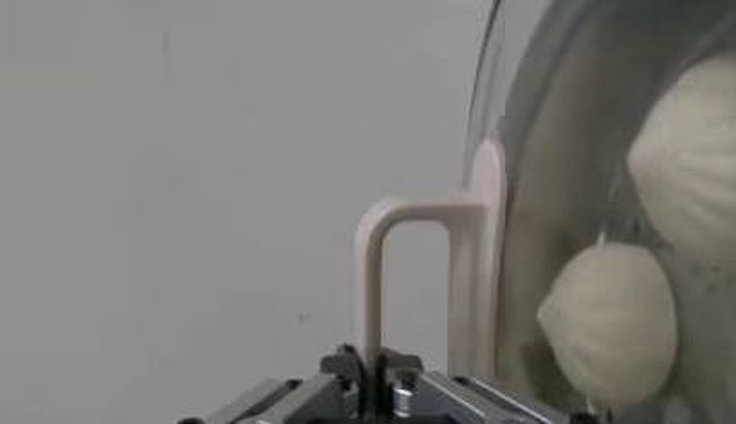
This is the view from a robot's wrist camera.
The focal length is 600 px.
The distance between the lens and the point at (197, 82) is 20.2in.
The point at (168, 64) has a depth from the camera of 20.1in.
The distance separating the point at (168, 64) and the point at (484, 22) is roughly 11.0in.
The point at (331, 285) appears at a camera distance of 20.7in.
